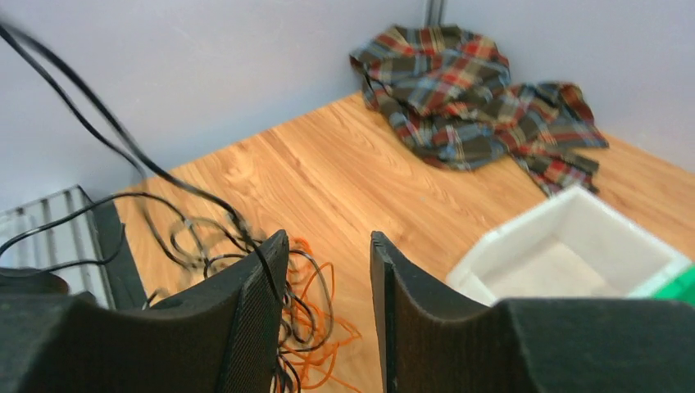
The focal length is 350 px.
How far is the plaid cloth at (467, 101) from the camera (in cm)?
59.3
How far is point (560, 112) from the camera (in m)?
0.60
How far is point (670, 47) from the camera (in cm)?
47.0
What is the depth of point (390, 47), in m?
0.68
